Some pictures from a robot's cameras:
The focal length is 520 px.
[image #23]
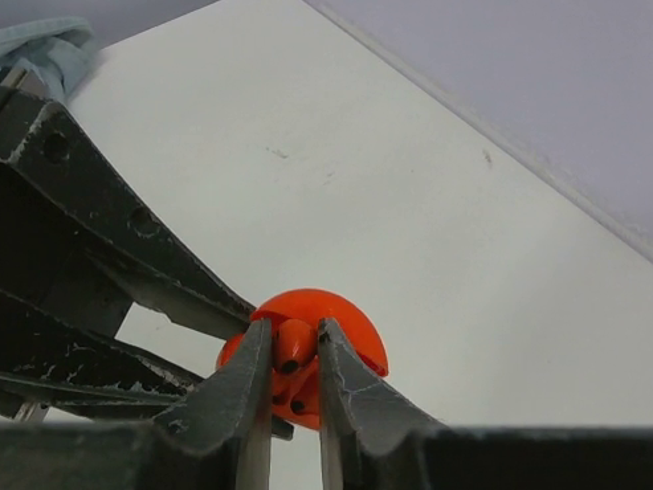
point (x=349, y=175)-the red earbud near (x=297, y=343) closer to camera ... the red earbud near (x=297, y=343)
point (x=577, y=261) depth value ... 66.0 cm
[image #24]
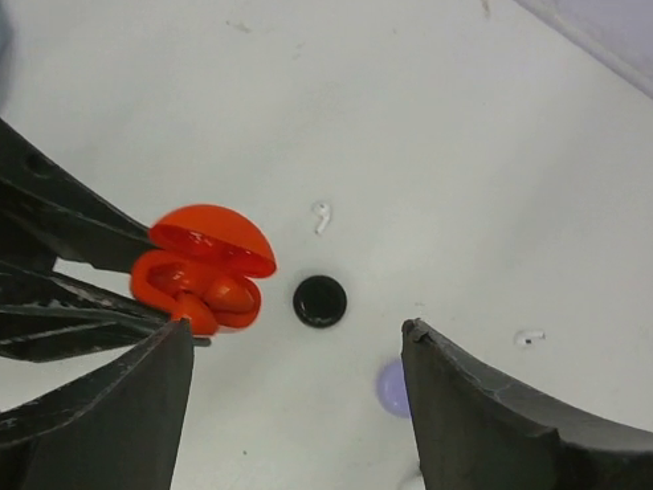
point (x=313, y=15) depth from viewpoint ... 59.1 cm
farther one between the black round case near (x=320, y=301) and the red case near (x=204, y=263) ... the black round case
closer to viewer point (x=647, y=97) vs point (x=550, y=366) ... point (x=550, y=366)
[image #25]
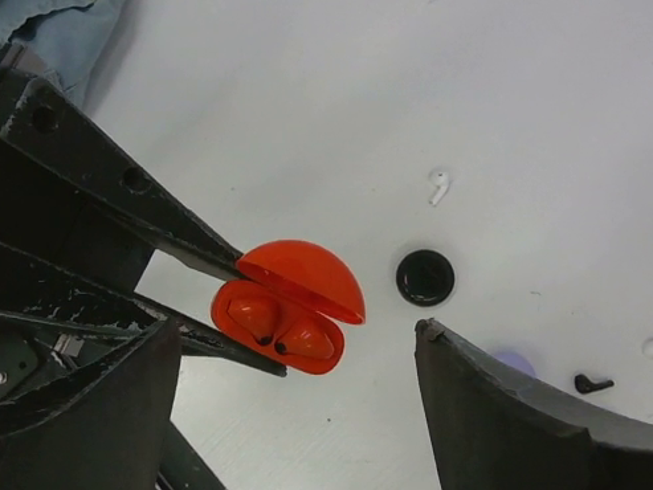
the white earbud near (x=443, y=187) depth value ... 47.2 cm
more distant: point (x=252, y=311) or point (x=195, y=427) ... point (x=195, y=427)
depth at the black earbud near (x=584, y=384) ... 42.7 cm
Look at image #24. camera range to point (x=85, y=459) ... 7.2 cm
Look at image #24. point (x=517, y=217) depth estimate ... 54.4 cm
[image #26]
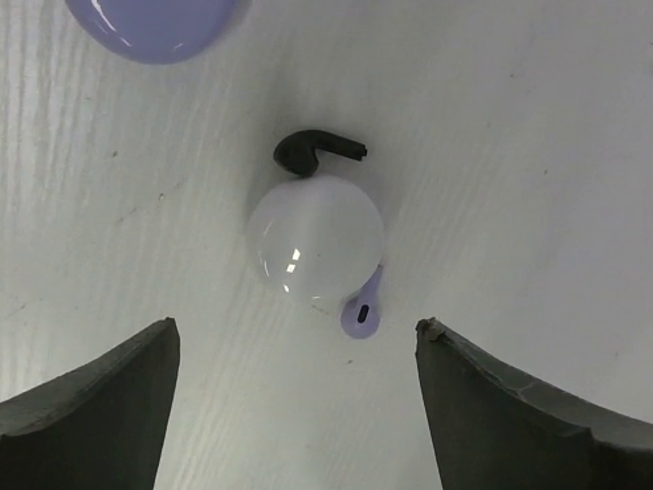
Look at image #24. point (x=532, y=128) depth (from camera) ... 58.6 cm
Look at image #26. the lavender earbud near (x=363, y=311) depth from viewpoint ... 20.2 cm
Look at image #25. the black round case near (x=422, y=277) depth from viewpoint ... 43.8 cm
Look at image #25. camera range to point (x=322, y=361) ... 17.6 cm
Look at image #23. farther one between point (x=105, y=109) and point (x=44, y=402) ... point (x=105, y=109)
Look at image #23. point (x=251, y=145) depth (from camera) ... 62.8 cm
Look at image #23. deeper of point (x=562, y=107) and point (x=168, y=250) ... point (x=562, y=107)
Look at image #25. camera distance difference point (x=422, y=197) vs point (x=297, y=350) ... 29.9 cm
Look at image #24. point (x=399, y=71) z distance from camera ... 58.4 cm
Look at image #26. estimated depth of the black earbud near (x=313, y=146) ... 17.7 cm
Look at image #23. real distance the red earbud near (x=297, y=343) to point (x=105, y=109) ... 55.9 cm
